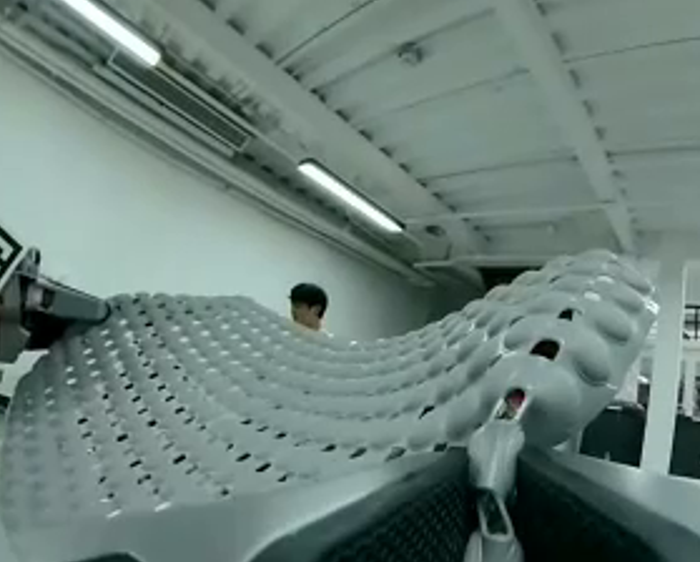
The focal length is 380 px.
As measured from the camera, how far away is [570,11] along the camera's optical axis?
4.043 feet

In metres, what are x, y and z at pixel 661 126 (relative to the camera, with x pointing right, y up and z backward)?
(1.672, 0.901, -1.515)

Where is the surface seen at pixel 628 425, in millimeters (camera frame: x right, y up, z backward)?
(2224, -1284, -2455)

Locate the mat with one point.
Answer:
[309,360]

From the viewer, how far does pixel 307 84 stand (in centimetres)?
254.0

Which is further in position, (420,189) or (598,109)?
(420,189)

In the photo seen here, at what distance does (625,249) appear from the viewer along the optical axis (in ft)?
8.51

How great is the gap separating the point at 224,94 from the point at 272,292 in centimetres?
201.8

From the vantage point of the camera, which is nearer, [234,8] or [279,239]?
[234,8]

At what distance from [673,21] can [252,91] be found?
9.129ft

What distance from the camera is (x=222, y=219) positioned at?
3879 mm

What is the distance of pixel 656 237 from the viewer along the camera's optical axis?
8.058ft

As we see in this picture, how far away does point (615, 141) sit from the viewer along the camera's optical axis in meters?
1.81

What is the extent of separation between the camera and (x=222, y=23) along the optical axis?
2.18 m

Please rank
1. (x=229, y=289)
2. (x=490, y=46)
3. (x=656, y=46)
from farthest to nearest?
(x=229, y=289)
(x=490, y=46)
(x=656, y=46)

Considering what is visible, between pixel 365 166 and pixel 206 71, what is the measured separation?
1.42 meters

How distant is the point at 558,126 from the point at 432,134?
91.4 cm

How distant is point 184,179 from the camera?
143.04 inches
